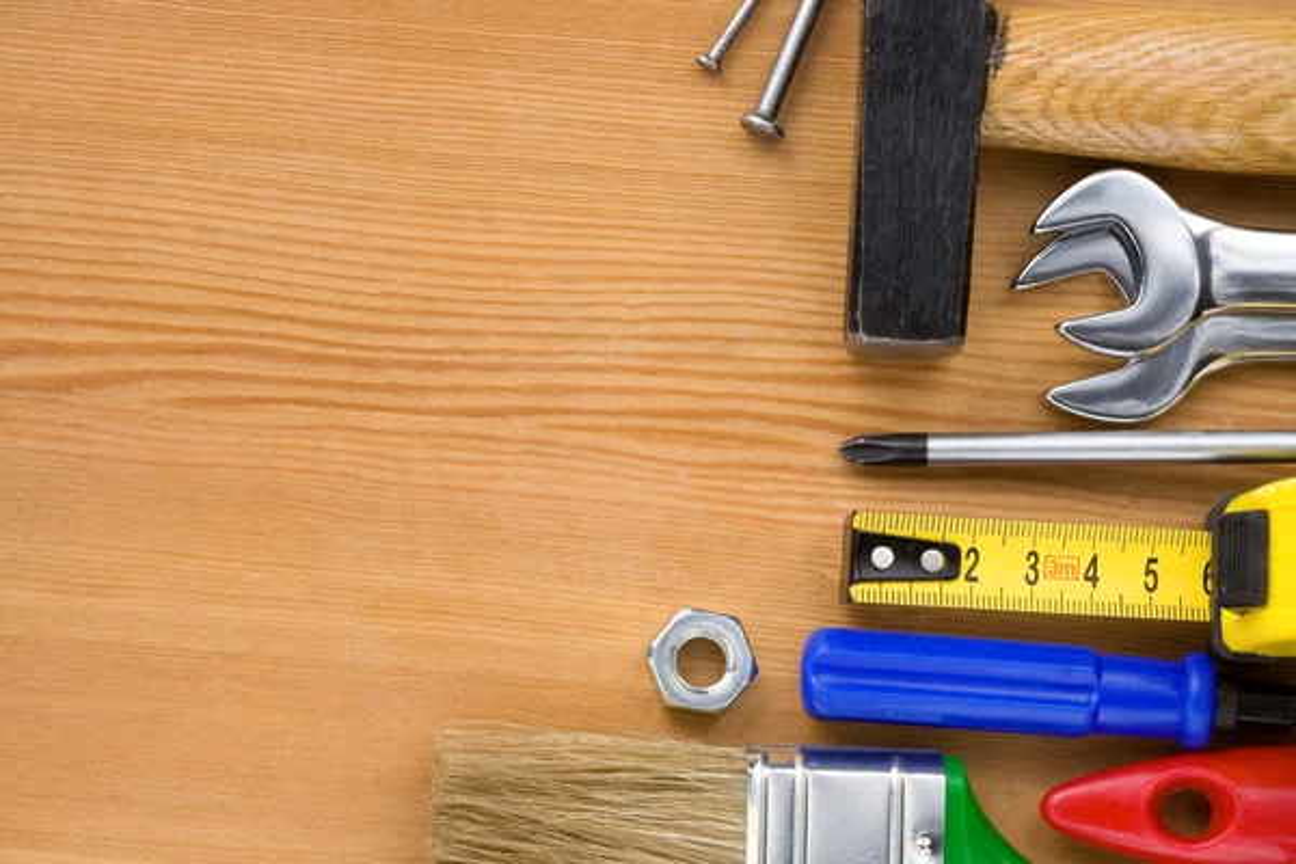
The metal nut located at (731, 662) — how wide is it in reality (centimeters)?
1.6 centimeters
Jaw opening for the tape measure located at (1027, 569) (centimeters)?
Probably around 1.4 centimeters.
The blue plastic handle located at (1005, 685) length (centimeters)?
Estimated 6.7 centimeters.
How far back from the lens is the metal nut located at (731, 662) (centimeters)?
Roughly 39.1 centimeters from the viewpoint.
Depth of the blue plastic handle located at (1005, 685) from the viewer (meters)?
Maybe 0.380 meters.
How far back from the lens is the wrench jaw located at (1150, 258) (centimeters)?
I'd estimate 39.5 centimeters.
